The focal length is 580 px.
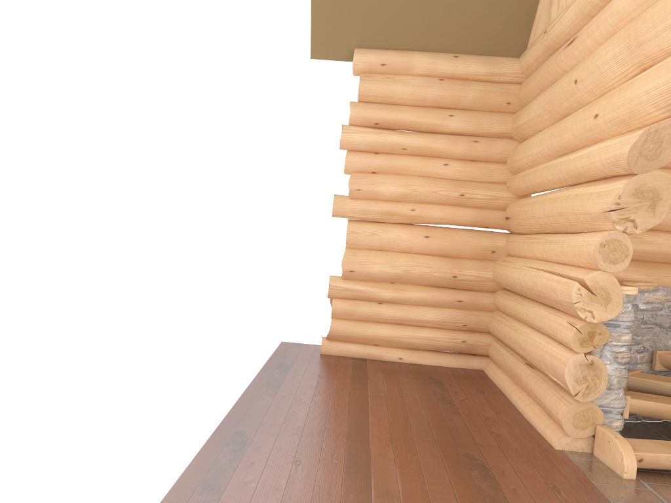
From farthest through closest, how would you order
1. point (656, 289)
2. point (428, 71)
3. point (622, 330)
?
point (428, 71)
point (656, 289)
point (622, 330)

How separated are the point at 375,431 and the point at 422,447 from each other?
1.58ft

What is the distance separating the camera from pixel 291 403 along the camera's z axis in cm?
588

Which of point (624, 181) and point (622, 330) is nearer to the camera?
point (624, 181)

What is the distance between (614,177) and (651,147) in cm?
73

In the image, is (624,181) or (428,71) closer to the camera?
(624,181)

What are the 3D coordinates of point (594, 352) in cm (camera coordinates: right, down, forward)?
(231, 90, 518)

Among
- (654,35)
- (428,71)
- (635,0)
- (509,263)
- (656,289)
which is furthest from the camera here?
(428,71)

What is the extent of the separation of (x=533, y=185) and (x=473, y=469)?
12.2 feet

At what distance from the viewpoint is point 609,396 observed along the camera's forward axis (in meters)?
5.16

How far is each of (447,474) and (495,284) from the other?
414 cm

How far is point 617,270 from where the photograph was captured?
5.00m

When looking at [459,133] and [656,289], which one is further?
[459,133]

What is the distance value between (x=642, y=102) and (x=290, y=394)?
425 cm

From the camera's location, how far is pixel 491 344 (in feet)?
26.9

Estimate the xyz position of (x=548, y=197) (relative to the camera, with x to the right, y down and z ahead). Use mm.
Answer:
(2335, -594, 6380)

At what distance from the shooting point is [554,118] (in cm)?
650

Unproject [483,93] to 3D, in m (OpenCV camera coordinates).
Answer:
(2.04, -2.18, 8.01)

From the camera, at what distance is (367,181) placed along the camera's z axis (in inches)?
323

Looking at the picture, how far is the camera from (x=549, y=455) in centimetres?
502

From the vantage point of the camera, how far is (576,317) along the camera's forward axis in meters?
5.37

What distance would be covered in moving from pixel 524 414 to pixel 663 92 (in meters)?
3.55

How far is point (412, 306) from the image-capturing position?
8.31 meters
